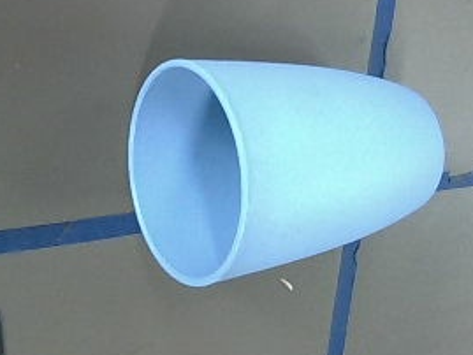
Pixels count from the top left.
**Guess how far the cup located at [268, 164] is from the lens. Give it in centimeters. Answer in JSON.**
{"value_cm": 26.4}

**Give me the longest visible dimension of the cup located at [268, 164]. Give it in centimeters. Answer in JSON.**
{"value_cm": 12.3}

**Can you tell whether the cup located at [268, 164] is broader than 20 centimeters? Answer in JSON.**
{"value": false}

